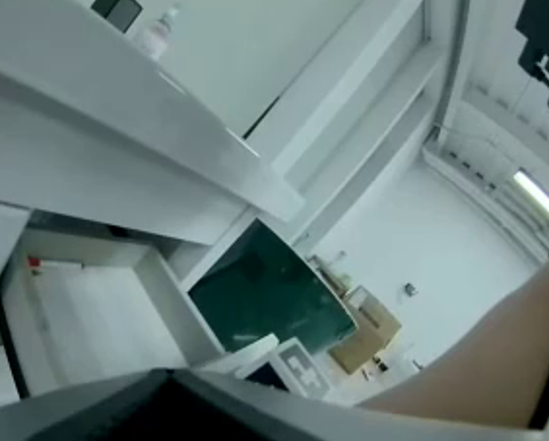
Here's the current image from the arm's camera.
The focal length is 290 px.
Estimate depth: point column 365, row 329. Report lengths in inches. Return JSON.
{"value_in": 105.2}

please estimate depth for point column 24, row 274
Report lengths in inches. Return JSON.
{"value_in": 7.7}

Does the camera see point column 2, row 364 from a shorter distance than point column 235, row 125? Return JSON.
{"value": true}

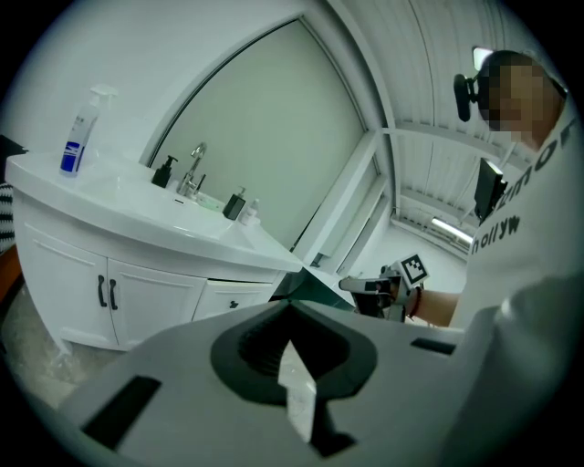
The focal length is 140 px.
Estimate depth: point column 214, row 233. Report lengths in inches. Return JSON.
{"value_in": 15.7}

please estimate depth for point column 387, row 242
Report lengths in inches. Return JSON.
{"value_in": 139.7}

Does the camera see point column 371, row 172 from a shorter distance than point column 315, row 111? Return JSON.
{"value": false}

